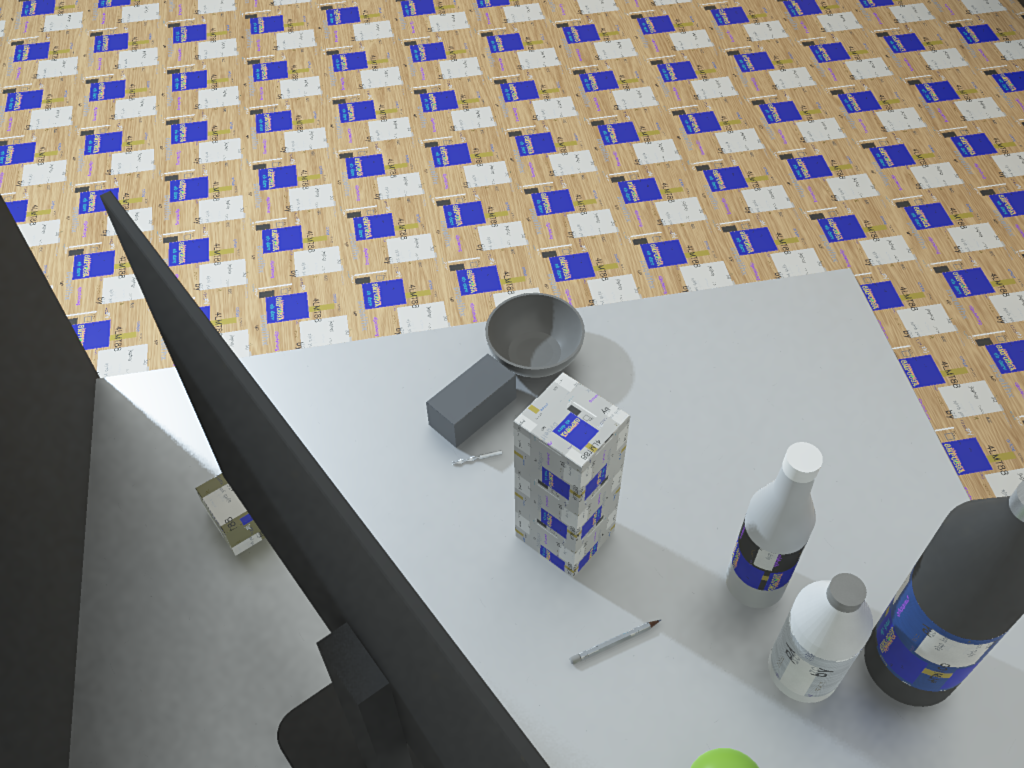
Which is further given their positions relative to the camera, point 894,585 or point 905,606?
point 894,585

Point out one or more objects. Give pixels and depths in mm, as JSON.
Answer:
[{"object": "bowl", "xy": [535, 334], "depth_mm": 1244}]

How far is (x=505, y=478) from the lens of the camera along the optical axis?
1129 mm

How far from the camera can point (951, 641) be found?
0.86 metres

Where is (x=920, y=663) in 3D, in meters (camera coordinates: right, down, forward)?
(0.358, 0.245, 0.911)

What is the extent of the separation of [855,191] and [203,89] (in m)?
1.68

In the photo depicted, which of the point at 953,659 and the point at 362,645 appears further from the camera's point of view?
the point at 953,659

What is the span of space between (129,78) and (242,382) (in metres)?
2.47

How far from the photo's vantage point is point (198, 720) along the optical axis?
3.195ft

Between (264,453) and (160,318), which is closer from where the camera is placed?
(264,453)

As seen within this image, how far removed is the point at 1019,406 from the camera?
6.868ft

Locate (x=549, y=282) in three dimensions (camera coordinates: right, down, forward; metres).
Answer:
(0.083, -0.225, 2.308)

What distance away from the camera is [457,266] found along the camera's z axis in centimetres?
234.0

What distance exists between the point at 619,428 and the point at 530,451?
8.3 cm

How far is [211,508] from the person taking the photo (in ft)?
3.46

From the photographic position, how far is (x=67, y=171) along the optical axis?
2543 millimetres

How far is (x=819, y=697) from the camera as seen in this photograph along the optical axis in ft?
3.18

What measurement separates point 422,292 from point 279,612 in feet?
4.36
